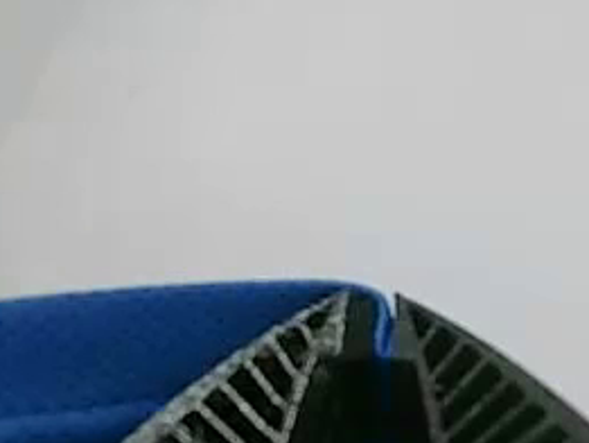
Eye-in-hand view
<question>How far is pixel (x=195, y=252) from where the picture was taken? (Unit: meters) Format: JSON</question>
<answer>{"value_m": 0.797}</answer>
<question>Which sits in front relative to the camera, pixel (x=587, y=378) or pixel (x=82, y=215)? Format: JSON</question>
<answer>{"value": "pixel (x=587, y=378)"}</answer>
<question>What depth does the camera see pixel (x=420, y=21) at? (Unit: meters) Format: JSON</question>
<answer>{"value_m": 0.731}</answer>
